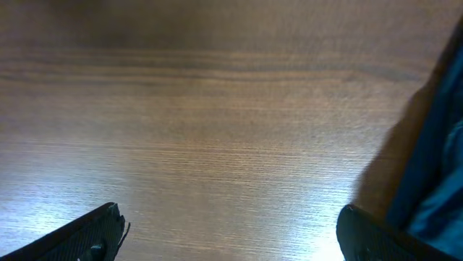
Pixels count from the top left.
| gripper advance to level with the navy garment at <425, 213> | 0.069 m. |
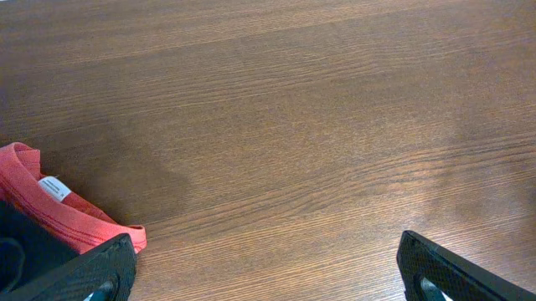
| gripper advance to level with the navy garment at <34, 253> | 0.082 m. |
